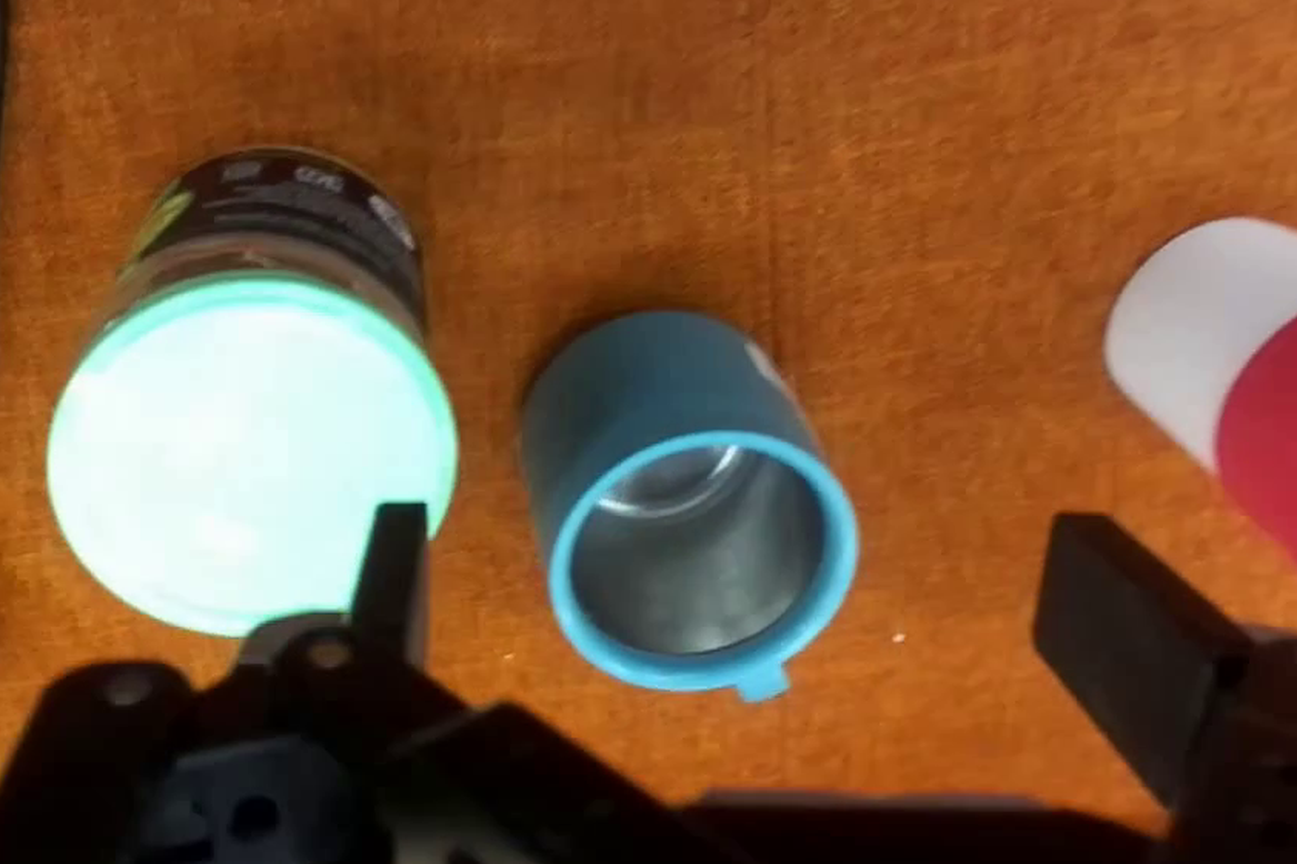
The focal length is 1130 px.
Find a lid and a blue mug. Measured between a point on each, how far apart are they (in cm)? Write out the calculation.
Lid: pixel (242, 450), depth ≈ 24.2 cm
Blue mug: pixel (675, 422), depth ≈ 28.9 cm
Difference across the image ≈ 9.9 cm
Depth difference = 28.9 − 24.2 = 4.7 cm
Total distance = √(difference across the image² + depth difference²) = √(9.9² + 4.7²) = 11.0 cm
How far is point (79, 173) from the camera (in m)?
0.323
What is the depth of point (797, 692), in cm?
43.9
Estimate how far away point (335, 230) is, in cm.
26.8
